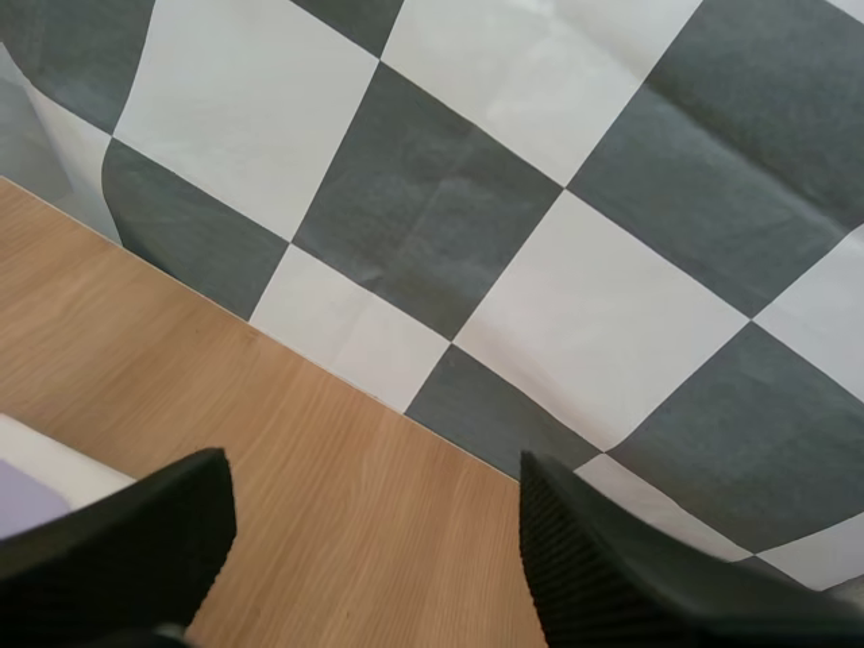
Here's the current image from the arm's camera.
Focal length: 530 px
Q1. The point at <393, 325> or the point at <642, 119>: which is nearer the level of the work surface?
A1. The point at <393, 325> is lower.

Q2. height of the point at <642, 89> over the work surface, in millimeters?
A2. Its height is 301 mm.

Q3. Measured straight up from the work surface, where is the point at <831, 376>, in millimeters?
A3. Its height is 235 mm.

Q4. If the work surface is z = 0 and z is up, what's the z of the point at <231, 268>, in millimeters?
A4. Its height is 32 mm.

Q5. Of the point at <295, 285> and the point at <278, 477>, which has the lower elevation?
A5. The point at <278, 477> is lower.

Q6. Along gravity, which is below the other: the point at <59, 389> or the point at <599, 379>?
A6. It's the point at <59, 389>.

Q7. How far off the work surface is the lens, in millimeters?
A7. It's 341 mm up.

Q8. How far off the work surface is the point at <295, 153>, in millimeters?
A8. Its height is 137 mm.

